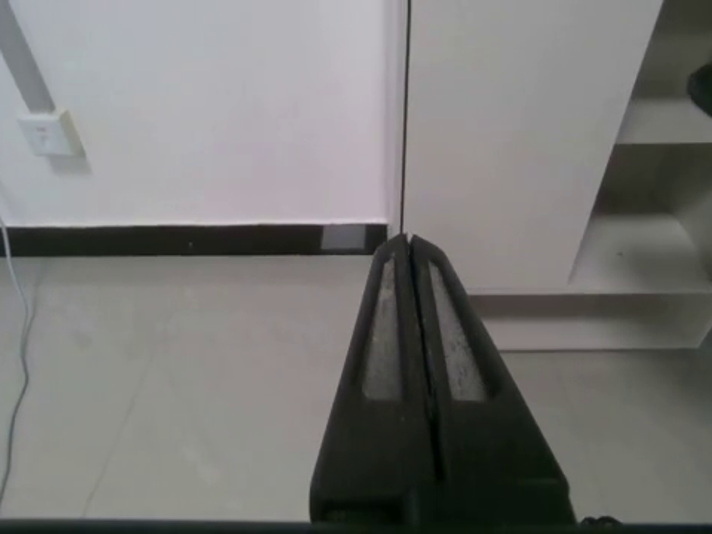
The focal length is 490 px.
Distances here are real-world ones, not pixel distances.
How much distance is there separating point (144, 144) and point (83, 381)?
36.8 cm

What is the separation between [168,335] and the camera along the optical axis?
748 mm

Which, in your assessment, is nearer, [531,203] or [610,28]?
[610,28]

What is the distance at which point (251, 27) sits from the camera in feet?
2.154

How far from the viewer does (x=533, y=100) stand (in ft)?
1.522

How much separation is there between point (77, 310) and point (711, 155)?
97.7cm

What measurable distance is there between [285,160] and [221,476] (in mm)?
469

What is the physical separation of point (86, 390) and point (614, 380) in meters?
0.757

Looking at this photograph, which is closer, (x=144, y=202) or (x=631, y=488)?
(x=631, y=488)

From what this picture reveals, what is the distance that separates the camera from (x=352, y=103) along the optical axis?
0.716m

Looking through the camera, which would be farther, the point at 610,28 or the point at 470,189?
the point at 470,189

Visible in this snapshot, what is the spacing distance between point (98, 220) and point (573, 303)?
2.644 ft

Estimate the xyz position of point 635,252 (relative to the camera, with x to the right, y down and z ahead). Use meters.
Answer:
(0.400, -0.020, 0.674)

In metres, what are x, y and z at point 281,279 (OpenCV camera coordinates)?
(-0.128, 0.022, 0.825)

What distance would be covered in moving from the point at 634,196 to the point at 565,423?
1.274 feet

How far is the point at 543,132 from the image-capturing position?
485 mm

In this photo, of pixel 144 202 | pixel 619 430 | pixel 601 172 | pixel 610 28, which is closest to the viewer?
pixel 610 28

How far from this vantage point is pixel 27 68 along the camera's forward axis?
0.685 meters

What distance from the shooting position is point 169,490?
57.6cm

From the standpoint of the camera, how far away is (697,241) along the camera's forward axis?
2.190 feet

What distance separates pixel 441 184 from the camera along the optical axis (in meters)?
0.524

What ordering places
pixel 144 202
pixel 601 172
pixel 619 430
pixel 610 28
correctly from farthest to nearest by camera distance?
pixel 144 202 → pixel 619 430 → pixel 601 172 → pixel 610 28

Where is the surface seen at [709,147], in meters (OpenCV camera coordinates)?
(0.483, -0.163, 0.639)
